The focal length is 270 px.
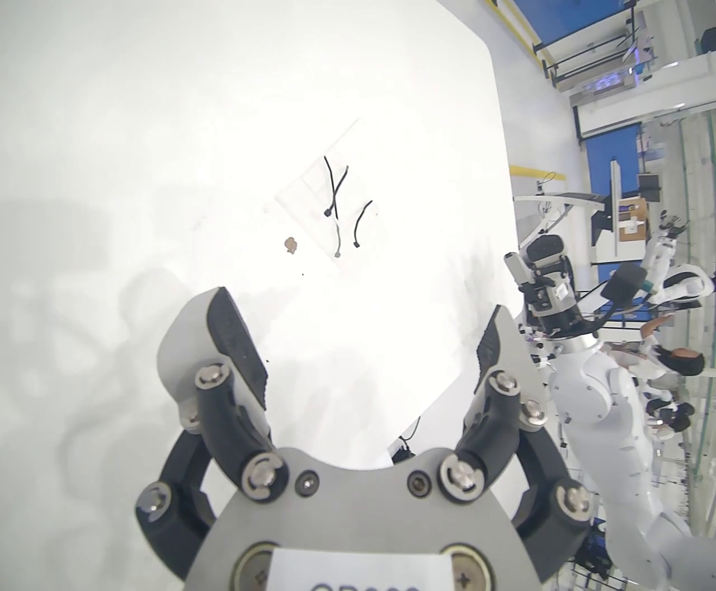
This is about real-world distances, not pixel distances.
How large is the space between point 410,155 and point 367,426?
0.33 meters

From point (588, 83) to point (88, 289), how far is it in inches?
217.09

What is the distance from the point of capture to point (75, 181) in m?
0.14

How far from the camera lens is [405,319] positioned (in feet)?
1.08

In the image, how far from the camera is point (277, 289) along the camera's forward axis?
221 millimetres

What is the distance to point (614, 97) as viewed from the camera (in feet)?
10.96

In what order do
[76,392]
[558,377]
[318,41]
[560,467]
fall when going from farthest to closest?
[558,377]
[318,41]
[76,392]
[560,467]

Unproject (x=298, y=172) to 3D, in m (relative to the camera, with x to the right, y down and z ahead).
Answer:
(-0.058, -0.110, 0.236)

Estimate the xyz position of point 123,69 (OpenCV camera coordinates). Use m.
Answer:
(-0.147, -0.138, 0.148)

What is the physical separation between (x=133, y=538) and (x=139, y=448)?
0.06m

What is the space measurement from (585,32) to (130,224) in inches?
192.86

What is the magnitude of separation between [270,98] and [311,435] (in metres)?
0.29

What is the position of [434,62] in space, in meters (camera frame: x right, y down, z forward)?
(0.106, -0.352, 0.388)

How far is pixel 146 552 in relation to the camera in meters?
0.15

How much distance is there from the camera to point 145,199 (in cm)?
15.9

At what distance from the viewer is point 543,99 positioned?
3.12 m

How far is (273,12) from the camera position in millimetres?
216

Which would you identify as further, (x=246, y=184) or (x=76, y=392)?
(x=246, y=184)

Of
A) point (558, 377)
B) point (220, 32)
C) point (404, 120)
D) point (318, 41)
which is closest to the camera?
point (220, 32)

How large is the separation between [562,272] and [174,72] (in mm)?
483

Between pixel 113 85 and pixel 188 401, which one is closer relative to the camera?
pixel 188 401

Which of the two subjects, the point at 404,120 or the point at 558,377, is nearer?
the point at 404,120

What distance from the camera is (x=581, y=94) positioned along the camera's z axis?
3569 mm
